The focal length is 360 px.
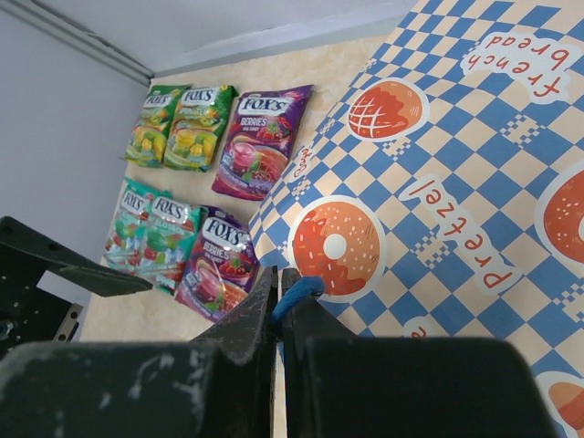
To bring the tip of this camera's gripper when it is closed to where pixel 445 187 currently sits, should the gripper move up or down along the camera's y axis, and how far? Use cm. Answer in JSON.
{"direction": "up", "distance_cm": 3.5}

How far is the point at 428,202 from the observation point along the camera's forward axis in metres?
0.152

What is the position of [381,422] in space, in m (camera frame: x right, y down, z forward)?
(0.007, 0.017, 0.029)

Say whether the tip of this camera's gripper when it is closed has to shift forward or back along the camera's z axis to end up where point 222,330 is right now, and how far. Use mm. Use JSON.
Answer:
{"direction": "back", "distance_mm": 69}

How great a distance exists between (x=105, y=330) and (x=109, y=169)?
1.135ft

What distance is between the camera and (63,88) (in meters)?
0.698

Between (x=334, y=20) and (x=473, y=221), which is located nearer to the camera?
(x=473, y=221)

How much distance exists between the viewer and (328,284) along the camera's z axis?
0.163m

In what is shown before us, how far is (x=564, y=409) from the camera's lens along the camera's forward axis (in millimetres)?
113

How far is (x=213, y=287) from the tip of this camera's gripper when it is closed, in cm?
35.2

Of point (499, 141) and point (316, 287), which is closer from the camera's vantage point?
point (316, 287)

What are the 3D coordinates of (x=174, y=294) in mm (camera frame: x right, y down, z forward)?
(-176, 109, 538)

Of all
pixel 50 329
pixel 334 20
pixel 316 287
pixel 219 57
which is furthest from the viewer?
pixel 219 57

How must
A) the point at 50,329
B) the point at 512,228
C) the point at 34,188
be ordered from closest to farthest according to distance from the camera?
1. the point at 512,228
2. the point at 50,329
3. the point at 34,188

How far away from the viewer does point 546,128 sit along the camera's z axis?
142 millimetres

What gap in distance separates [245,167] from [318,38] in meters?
0.205

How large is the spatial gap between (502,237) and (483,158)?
0.114 feet

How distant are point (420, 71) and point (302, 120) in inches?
11.56

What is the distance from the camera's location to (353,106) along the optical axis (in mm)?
206

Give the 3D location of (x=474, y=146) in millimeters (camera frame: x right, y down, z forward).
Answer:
(78, -32, 152)

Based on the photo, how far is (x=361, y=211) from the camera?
0.166 metres

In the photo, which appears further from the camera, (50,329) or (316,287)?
(50,329)

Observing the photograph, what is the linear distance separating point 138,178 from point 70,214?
0.173 m

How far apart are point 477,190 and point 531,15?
9.1 centimetres

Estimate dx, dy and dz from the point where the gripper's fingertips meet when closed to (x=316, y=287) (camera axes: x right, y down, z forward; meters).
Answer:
(0.011, 0.001, -0.036)

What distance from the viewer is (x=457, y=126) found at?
0.160 metres

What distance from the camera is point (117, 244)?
66.7 centimetres
